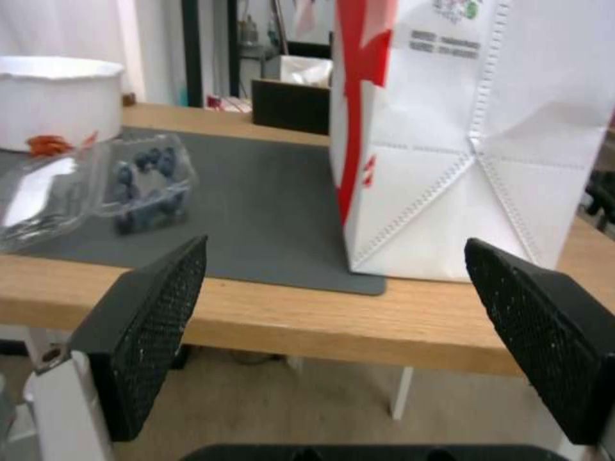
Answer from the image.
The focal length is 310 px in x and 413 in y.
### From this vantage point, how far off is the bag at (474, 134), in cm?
25.6

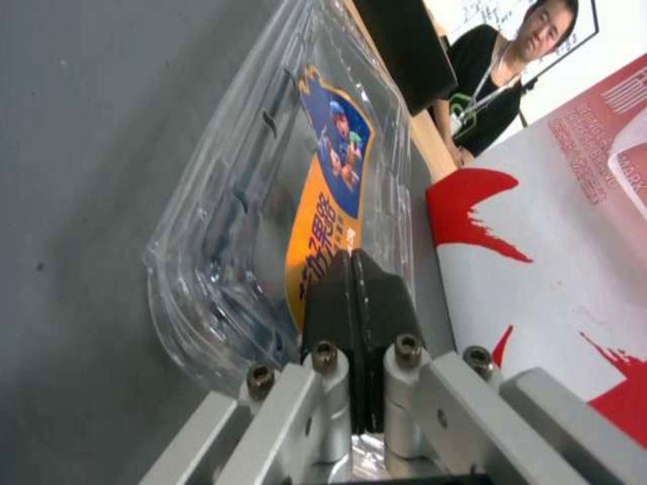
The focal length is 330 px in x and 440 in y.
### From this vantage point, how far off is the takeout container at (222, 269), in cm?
12.6

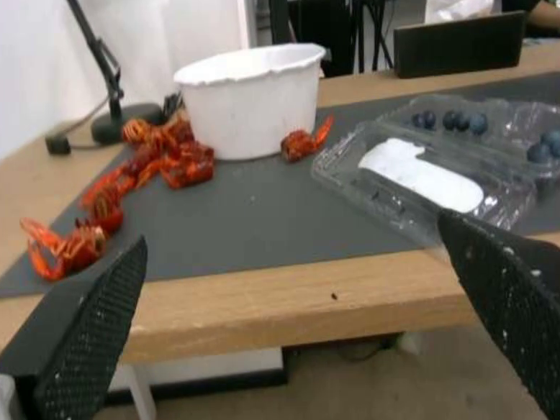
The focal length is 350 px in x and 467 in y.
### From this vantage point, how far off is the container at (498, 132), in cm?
40.2

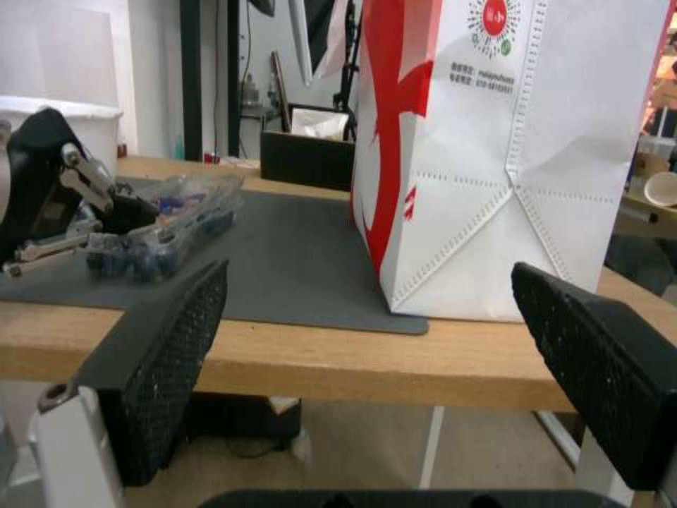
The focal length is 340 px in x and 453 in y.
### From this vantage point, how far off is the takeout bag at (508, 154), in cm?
28.2

